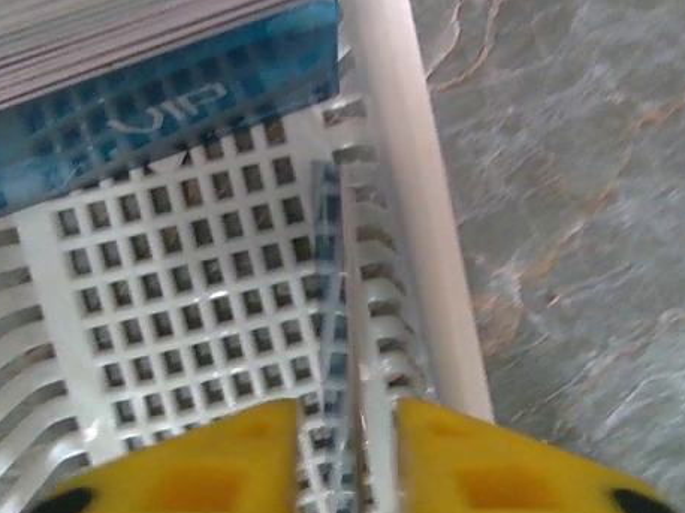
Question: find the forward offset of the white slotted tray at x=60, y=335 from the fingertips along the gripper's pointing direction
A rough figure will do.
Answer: Close to 4 centimetres.

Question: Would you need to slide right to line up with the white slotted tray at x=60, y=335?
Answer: Nope.

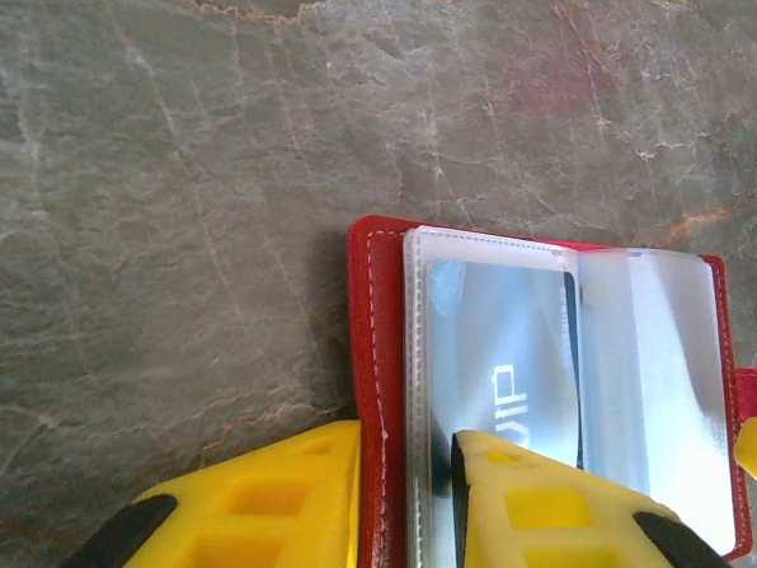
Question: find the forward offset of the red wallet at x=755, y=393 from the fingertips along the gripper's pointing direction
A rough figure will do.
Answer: Close to 7 centimetres.

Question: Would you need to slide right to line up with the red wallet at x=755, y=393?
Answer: Yep.

